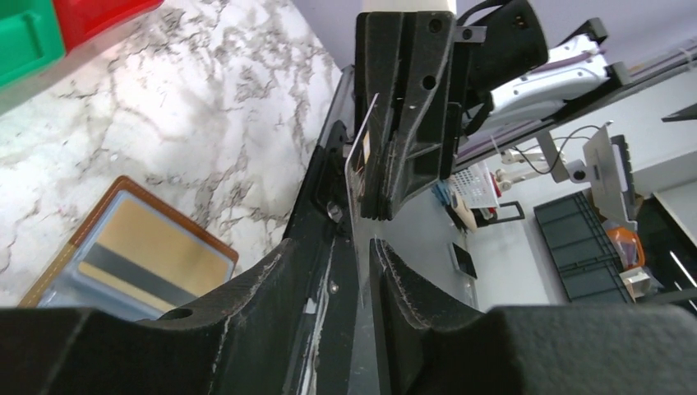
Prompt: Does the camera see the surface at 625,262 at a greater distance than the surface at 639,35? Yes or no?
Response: yes

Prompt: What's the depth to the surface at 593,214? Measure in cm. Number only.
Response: 261.0

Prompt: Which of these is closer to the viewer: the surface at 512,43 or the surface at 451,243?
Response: surface at 512,43

